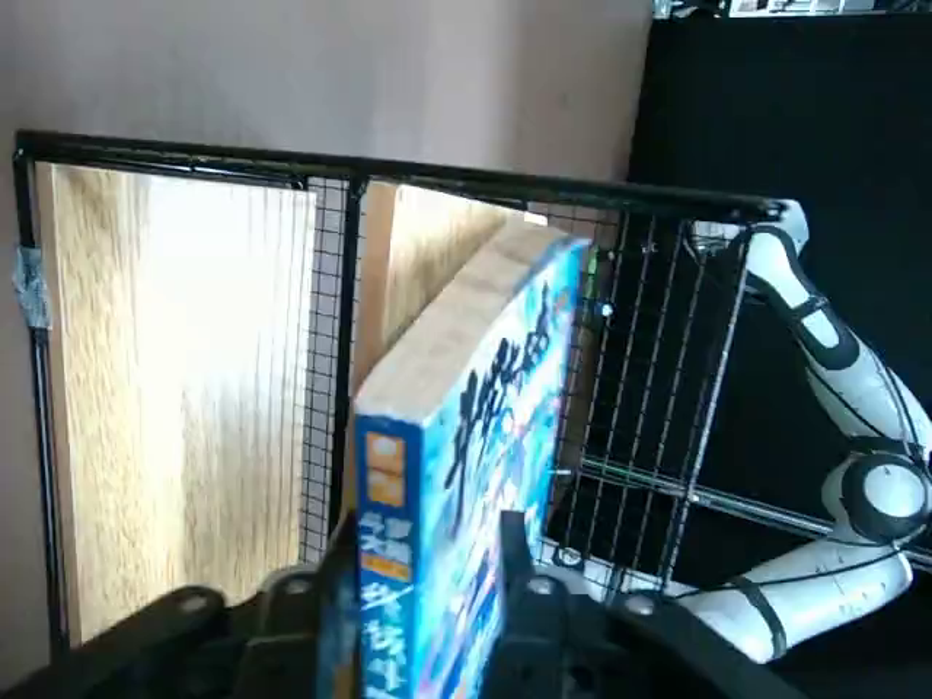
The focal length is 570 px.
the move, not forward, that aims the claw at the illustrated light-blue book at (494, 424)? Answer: right: 1.5 cm / up: 3.3 cm
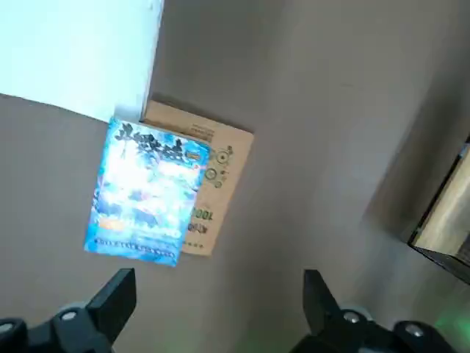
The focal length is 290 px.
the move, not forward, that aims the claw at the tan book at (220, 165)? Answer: left: 2.2 cm / up: 3.6 cm
